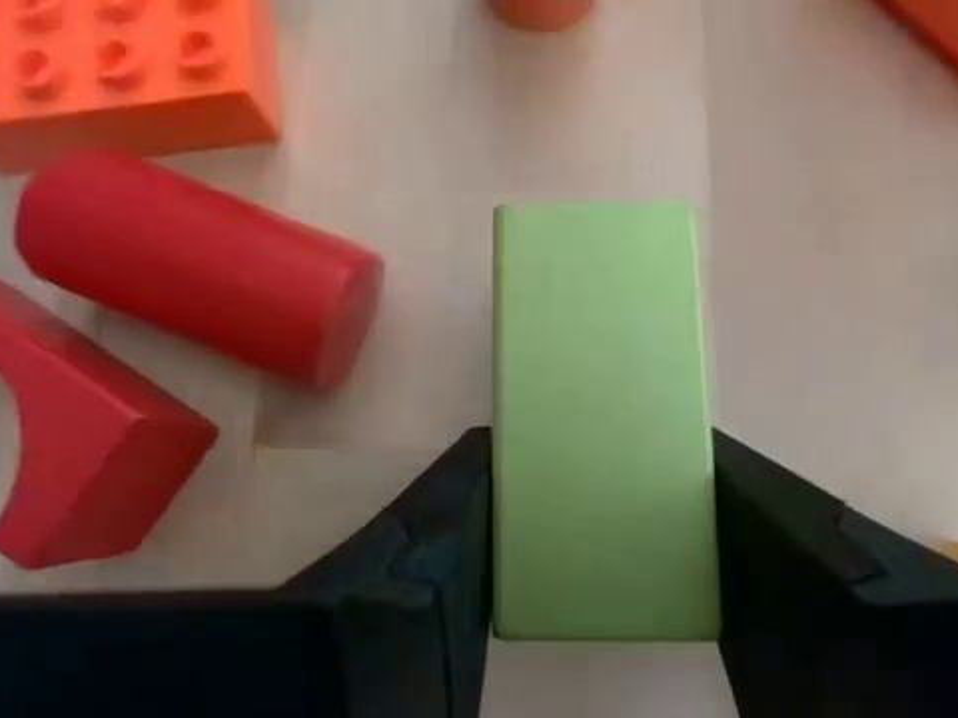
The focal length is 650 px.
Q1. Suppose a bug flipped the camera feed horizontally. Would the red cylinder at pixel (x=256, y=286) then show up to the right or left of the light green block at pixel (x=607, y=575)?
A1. right

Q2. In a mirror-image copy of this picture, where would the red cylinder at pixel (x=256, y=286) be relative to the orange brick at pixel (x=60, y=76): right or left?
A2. left

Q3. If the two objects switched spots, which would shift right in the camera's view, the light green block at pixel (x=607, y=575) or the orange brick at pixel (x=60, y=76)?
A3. the orange brick

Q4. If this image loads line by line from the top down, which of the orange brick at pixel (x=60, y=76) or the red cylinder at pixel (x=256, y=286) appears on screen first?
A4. the orange brick

